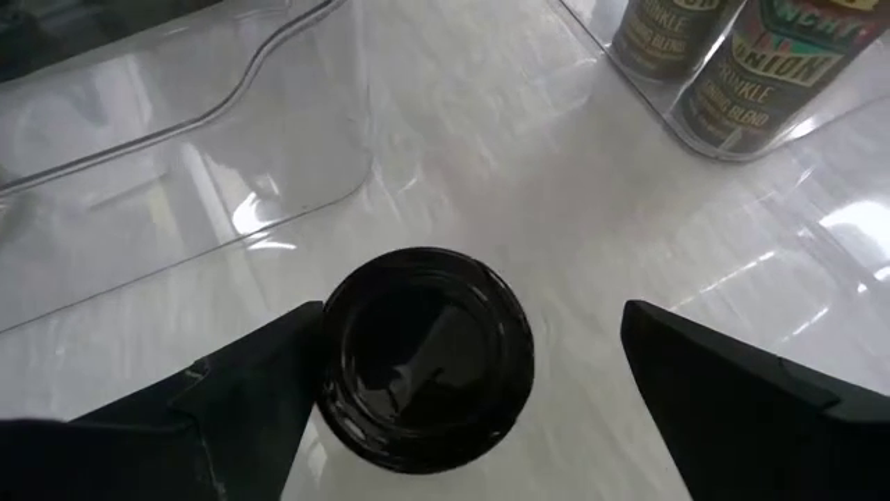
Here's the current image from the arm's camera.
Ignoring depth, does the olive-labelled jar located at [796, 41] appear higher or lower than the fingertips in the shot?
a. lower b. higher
b.
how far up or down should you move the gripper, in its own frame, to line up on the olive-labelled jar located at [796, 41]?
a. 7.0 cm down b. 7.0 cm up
b.
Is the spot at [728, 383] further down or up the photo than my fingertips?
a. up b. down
b.
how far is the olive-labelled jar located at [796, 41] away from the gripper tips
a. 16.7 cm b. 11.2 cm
a.
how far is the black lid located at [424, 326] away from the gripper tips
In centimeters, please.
1.7 cm
